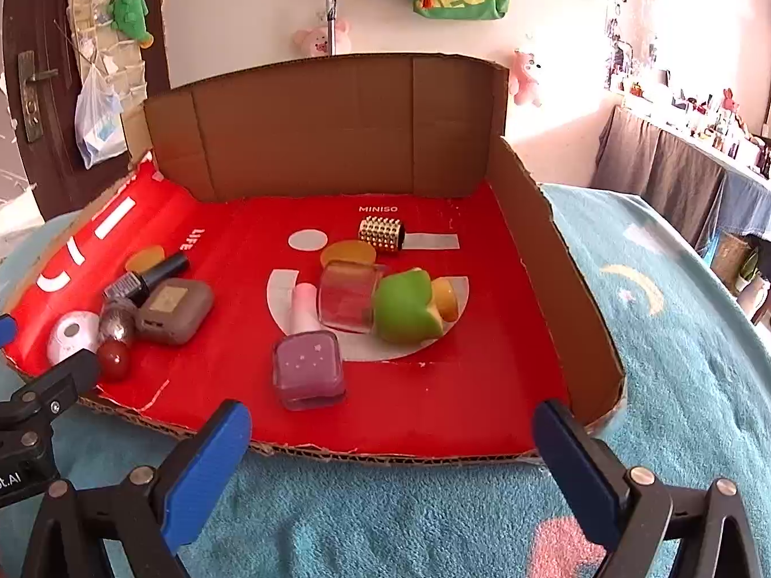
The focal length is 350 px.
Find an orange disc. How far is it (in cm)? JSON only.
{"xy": [348, 252], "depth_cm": 23.4}
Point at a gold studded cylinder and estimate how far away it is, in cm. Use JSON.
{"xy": [381, 233], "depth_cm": 24.9}
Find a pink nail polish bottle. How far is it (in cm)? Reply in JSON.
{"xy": [307, 363], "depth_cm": 16.3}
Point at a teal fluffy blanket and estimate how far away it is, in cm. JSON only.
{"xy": [674, 335], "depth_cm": 19.8}
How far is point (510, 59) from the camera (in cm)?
101.8
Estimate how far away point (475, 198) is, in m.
0.307
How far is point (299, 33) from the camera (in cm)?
93.8
